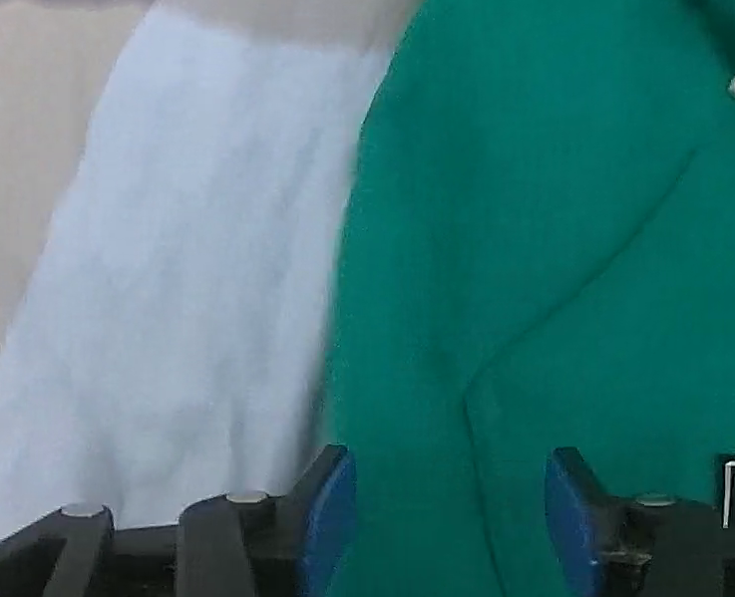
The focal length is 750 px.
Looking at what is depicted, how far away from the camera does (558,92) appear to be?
291 mm

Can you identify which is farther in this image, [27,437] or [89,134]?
[89,134]

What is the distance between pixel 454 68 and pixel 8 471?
0.236 m

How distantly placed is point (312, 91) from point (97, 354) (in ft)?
0.490

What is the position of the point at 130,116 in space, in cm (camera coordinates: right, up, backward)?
(-10.9, 8.1, -31.8)

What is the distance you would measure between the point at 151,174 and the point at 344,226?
94mm

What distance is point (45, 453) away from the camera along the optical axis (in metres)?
0.255

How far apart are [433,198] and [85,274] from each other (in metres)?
0.142

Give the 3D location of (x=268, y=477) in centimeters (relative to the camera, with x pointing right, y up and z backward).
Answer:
(-3.5, -6.3, -25.5)

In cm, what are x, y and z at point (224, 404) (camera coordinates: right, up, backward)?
(-5.2, -3.8, -26.6)

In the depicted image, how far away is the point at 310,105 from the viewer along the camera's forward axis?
0.324 m

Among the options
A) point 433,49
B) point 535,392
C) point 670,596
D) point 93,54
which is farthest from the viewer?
point 93,54

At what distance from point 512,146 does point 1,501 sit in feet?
0.784

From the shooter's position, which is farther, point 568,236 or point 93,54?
point 93,54

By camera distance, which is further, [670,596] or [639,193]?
[639,193]

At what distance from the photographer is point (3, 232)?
29.6 centimetres

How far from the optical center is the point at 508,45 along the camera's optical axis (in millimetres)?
295

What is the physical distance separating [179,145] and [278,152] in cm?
4.5

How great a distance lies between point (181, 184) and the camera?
0.304m

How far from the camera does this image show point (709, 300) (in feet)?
0.855

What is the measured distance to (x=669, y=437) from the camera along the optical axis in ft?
0.779

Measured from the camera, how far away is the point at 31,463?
25.4cm

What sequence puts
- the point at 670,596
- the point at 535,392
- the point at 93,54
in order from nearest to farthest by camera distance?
the point at 670,596 < the point at 535,392 < the point at 93,54
